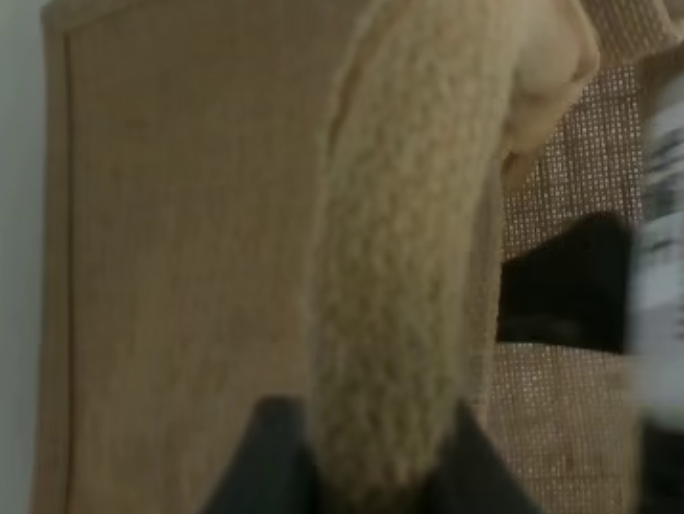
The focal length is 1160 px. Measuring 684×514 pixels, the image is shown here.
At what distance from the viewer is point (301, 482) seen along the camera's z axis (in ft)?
0.324

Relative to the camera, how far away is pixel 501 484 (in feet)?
0.339

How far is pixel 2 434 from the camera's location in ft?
1.242

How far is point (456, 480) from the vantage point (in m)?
0.100

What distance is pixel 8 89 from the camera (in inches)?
15.47
